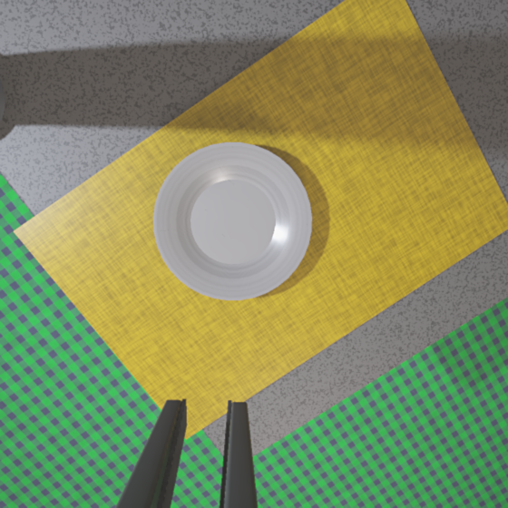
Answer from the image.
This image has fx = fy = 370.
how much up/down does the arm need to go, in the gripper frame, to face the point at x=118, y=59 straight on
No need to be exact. up by 13 centimetres
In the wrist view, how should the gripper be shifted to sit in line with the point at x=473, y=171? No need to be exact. right by 24 centimetres / up by 3 centimetres
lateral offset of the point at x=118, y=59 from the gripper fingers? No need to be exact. left by 10 centimetres
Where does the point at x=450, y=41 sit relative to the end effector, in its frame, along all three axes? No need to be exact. right by 20 centimetres / up by 14 centimetres / forward by 31 centimetres
